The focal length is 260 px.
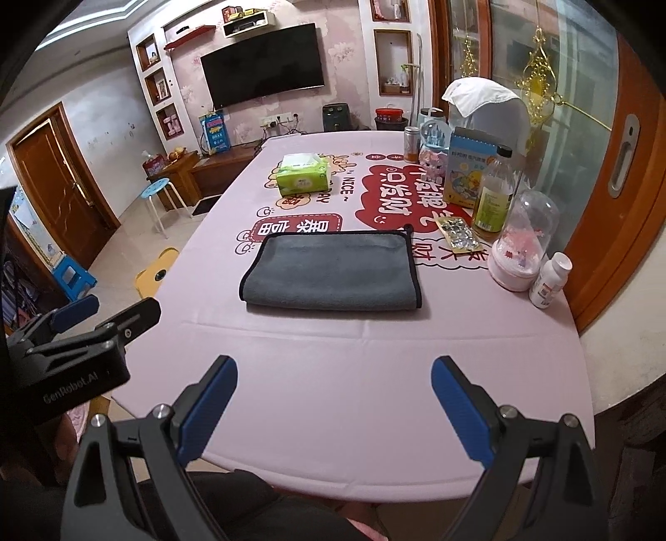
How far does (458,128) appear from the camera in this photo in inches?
16.80

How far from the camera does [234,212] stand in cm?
64.3

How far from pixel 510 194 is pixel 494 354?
29.7cm

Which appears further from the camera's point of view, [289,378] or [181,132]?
[181,132]

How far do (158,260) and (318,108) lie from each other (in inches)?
73.09

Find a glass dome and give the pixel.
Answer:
(523, 246)

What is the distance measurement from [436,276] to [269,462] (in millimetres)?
396

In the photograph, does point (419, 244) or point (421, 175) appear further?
point (421, 175)

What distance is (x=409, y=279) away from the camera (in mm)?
398

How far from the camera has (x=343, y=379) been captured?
33.5 centimetres

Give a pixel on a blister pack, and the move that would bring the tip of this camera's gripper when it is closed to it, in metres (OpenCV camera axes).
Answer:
(460, 235), offset (0.259, -0.141, 0.345)

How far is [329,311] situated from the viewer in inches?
16.01

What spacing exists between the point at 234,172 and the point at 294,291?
2.19 meters

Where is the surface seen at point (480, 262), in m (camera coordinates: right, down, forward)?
(0.284, -0.047, 0.436)

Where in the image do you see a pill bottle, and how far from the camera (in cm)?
[550,281], 30.7 cm

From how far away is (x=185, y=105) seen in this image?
1.80m

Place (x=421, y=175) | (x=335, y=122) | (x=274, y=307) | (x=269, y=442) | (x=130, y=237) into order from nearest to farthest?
(x=269, y=442)
(x=274, y=307)
(x=421, y=175)
(x=335, y=122)
(x=130, y=237)

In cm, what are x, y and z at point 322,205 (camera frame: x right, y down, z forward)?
(-3.0, -19.9, 60.3)

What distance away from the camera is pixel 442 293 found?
0.40m

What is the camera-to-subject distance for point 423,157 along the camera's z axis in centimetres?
60.6
